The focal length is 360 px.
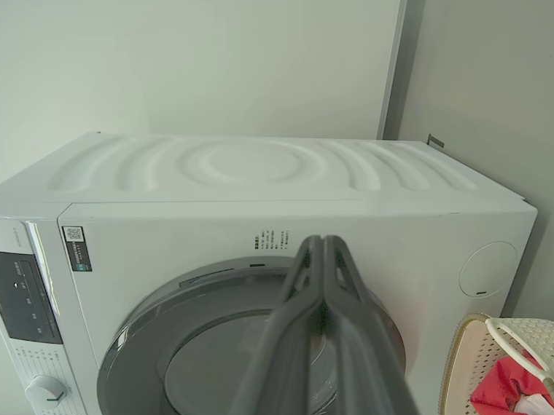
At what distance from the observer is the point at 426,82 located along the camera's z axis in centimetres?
67.5

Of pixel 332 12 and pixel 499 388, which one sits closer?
pixel 499 388

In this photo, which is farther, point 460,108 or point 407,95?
point 407,95

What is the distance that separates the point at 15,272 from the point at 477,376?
581 millimetres

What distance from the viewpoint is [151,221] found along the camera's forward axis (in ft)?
1.228

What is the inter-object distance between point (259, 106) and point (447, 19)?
0.400 m

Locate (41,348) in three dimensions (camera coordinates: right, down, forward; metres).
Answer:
(-0.279, 0.168, 0.443)

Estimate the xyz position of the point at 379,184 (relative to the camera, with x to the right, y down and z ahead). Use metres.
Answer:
(0.133, -0.030, 0.458)

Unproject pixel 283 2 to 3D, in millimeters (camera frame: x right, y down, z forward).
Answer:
(13, -405, 712)

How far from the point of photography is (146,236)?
1.245 ft

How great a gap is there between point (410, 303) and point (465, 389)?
0.166 meters

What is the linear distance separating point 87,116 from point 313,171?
1.665ft

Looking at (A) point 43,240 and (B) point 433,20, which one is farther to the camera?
(B) point 433,20

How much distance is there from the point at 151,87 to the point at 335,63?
1.258 feet

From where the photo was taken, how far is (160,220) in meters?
0.375

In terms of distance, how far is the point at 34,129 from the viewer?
2.423 feet

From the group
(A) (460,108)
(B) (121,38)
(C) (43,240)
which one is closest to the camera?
(C) (43,240)

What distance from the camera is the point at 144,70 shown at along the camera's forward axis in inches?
28.39

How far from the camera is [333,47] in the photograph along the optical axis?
29.93 inches

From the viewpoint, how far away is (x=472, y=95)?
1.814 feet

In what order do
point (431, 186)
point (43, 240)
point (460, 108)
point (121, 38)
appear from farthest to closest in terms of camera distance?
point (121, 38), point (460, 108), point (431, 186), point (43, 240)

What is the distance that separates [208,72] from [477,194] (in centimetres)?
55.8

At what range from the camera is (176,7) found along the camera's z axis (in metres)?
0.700
